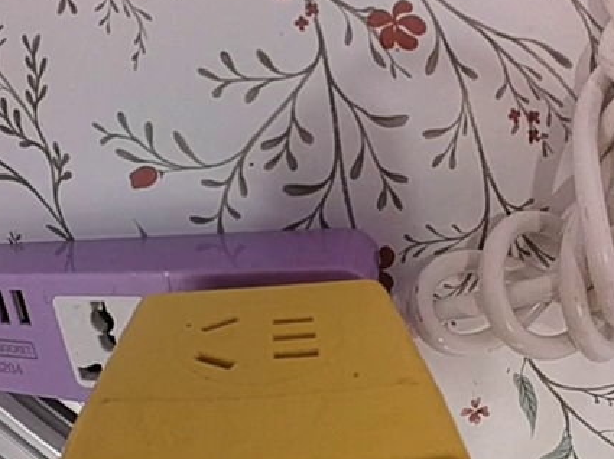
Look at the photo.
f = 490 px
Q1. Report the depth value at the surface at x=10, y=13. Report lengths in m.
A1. 0.141

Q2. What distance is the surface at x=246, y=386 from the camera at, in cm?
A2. 7.5

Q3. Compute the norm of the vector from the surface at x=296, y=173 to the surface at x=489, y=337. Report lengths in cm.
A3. 7.6

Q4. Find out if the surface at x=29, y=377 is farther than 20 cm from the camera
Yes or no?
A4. no

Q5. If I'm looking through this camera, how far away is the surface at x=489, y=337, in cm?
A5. 13.9

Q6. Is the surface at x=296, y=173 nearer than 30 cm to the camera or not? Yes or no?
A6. yes

